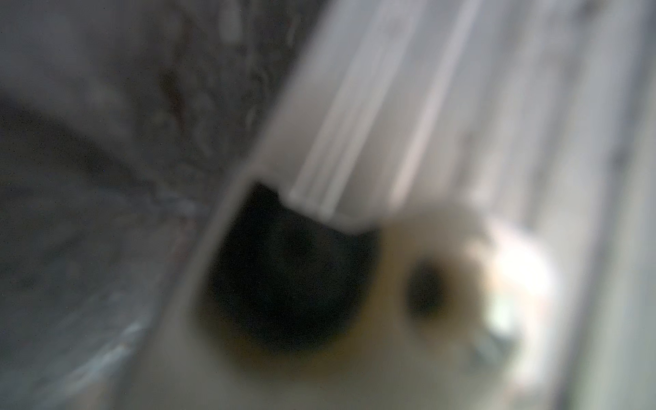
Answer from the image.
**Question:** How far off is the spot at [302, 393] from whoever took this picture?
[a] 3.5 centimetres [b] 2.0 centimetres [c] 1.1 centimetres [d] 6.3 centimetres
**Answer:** [d] 6.3 centimetres

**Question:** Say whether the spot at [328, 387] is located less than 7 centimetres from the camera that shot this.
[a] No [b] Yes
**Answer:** [a] No

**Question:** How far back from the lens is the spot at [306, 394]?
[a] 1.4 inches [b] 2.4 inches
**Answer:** [b] 2.4 inches

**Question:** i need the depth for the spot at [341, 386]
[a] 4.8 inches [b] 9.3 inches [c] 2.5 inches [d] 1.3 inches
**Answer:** [c] 2.5 inches

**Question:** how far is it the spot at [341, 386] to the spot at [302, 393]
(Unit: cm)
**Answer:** 1.1 centimetres

